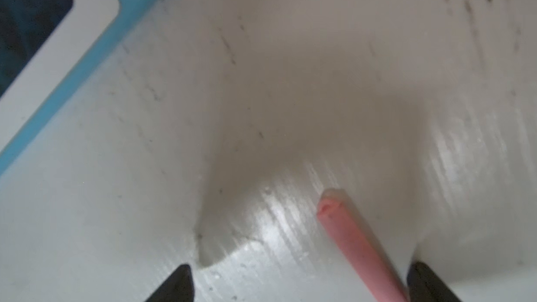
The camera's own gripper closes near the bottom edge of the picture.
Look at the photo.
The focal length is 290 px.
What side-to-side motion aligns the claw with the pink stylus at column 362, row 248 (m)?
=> Close to 0.02 meters right.
